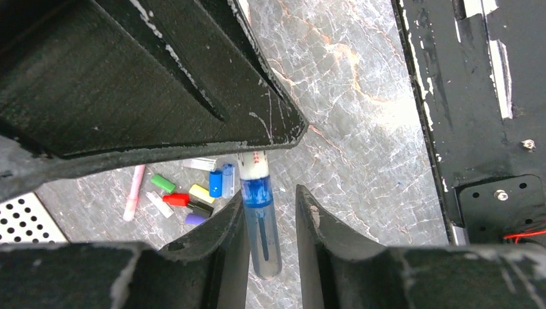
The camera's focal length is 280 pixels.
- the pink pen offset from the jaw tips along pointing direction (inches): 4.0
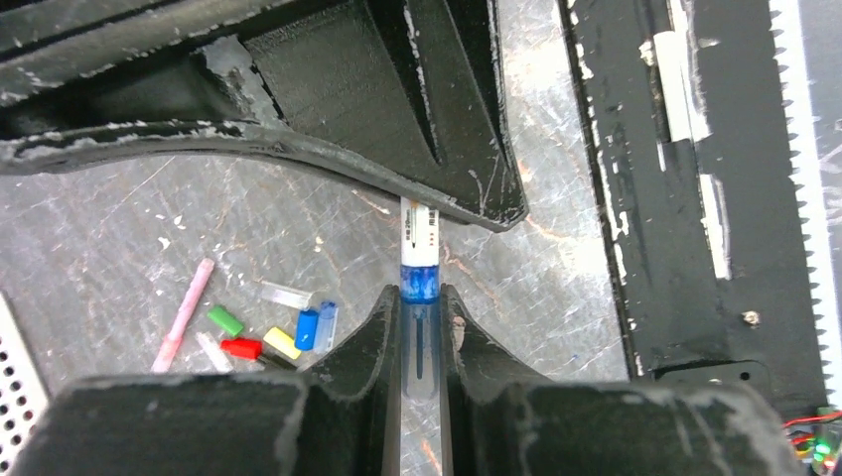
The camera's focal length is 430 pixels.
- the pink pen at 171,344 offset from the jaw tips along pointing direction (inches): 3.4
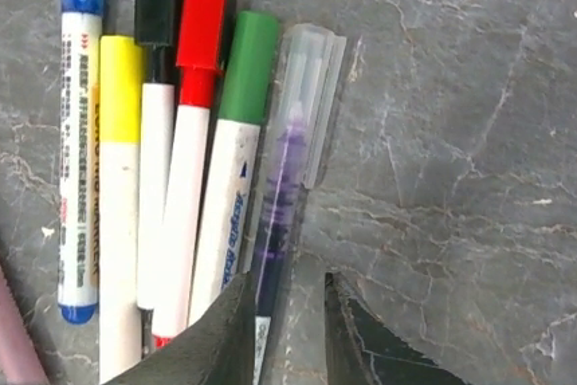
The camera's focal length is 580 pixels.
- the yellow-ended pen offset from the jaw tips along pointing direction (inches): 2.3
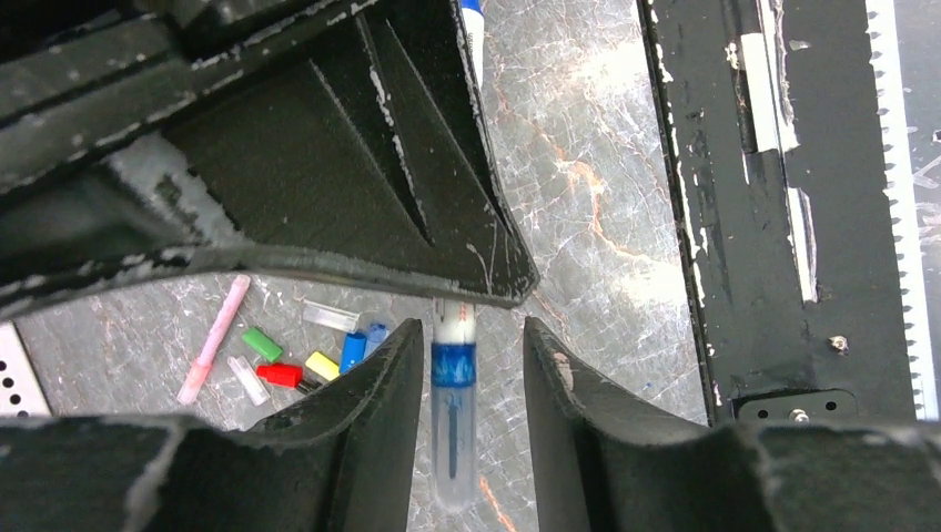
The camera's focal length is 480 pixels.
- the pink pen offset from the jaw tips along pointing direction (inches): 3.7
